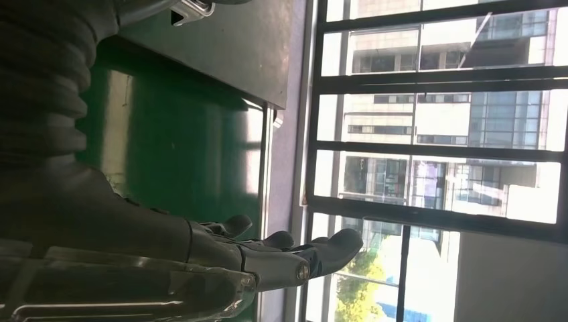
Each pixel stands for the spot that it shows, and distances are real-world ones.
* **measured distance the point at (532, 249) to the point at (252, 168):** 7.5 feet.
* **measured distance the point at (538, 306) to the point at (240, 121):** 8.2 feet.
* **measured distance the point at (504, 192) to the point at (424, 201):** 1.8 feet.
